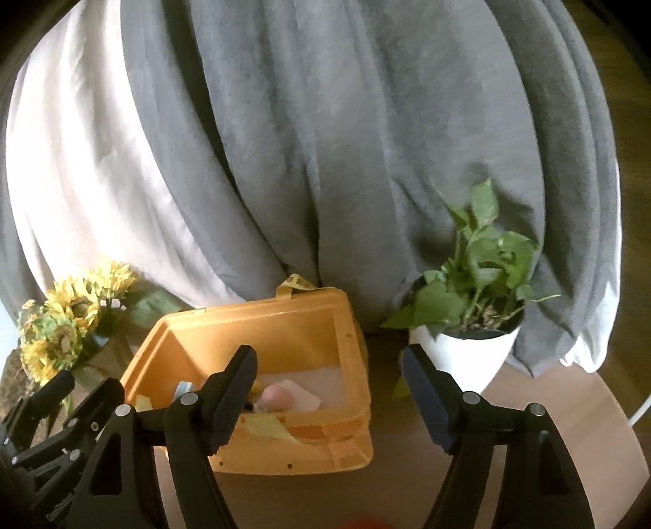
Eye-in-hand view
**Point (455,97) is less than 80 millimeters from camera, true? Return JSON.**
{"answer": false}

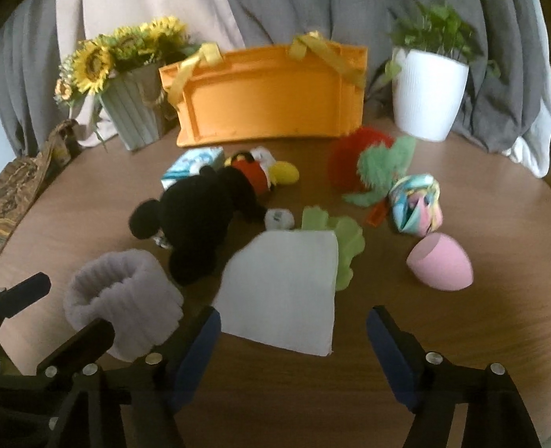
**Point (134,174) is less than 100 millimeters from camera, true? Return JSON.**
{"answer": false}

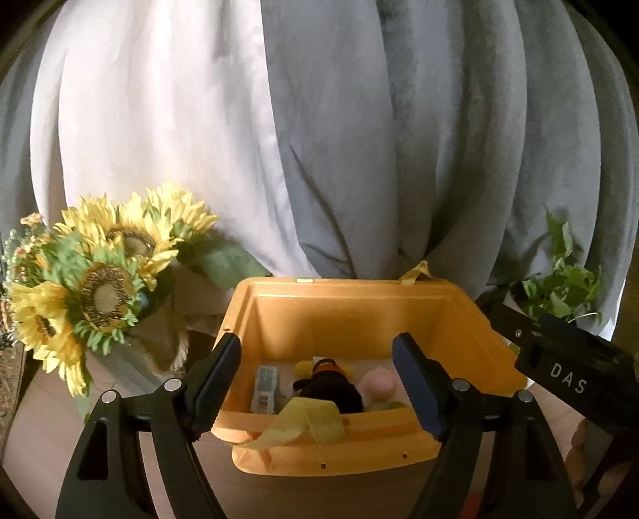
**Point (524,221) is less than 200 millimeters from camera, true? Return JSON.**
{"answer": false}

